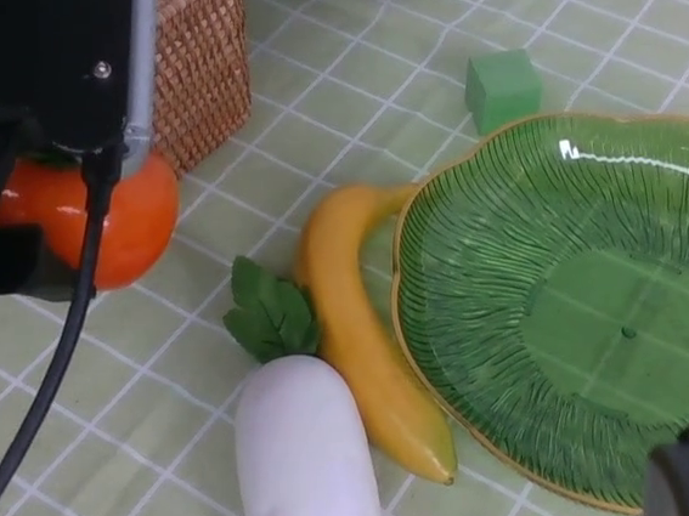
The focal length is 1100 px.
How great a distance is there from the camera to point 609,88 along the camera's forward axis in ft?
2.27

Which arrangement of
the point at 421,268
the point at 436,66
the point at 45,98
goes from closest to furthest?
1. the point at 45,98
2. the point at 421,268
3. the point at 436,66

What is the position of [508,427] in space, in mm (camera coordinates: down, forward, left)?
(81, 524, -78)

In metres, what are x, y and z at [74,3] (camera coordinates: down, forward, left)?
(-0.075, 0.322, 0.079)

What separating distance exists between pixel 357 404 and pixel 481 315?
0.10 metres

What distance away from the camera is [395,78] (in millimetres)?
699

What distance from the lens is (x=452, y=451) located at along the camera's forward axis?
502 millimetres

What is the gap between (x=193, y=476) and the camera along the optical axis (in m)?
0.51

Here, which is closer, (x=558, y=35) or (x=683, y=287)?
(x=683, y=287)

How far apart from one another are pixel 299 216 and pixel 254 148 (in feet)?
0.21

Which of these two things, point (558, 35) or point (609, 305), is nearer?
point (609, 305)

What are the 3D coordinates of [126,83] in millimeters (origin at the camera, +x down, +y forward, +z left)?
(-51, 320, 63)

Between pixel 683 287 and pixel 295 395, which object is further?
pixel 683 287

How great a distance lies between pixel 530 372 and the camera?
0.55 metres

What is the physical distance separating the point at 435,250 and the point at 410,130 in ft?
0.38

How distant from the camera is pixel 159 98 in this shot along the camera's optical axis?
573 millimetres

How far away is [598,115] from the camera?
61.4cm

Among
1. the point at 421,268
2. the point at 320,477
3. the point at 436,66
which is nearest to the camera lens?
the point at 320,477

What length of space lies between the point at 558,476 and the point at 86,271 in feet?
0.84

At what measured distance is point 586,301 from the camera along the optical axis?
581 millimetres

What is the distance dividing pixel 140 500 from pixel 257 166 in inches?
8.71

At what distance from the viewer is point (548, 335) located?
22.28 inches

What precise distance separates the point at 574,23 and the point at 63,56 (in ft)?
1.58
